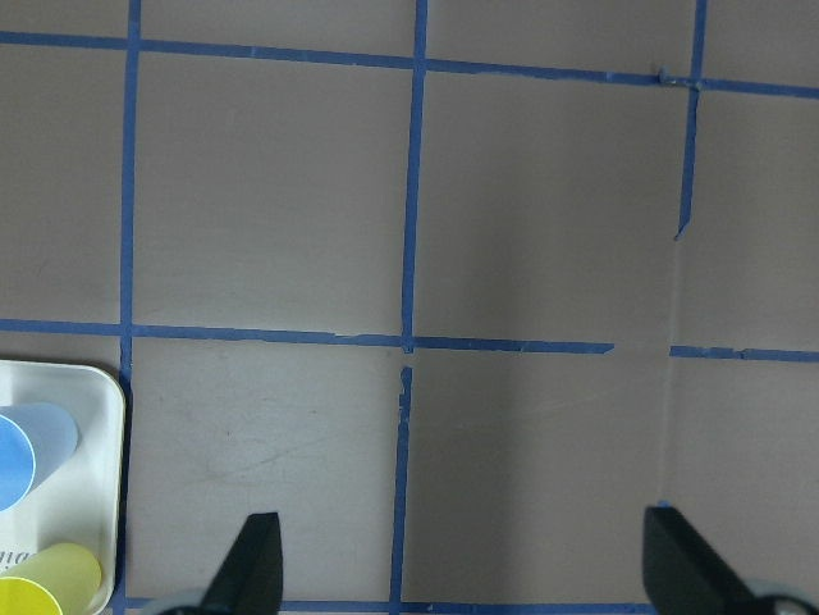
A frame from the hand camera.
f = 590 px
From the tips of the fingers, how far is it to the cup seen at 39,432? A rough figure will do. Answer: The gap between the jaw tips and the cup seen at 39,432 is about 41 cm.
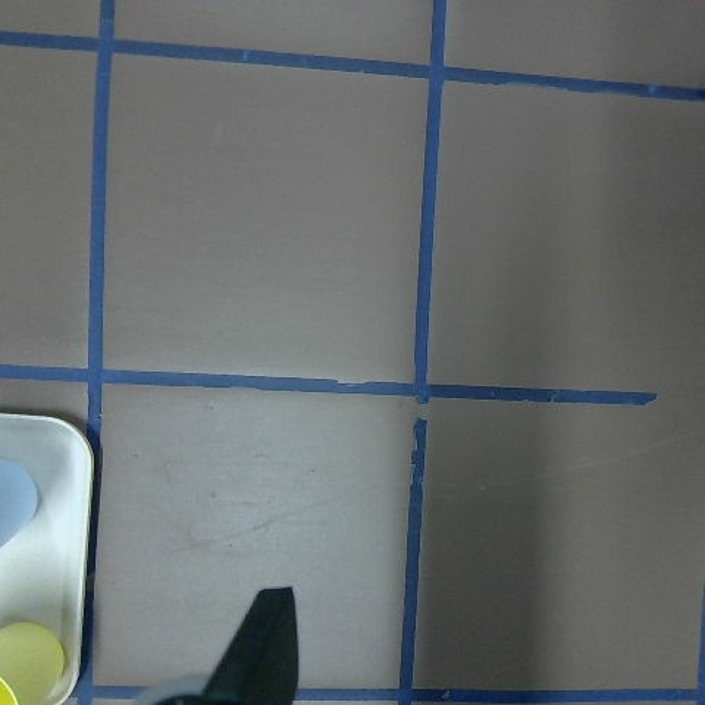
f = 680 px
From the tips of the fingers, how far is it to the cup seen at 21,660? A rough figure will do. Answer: The gap between the jaw tips and the cup seen at 21,660 is about 45 cm.
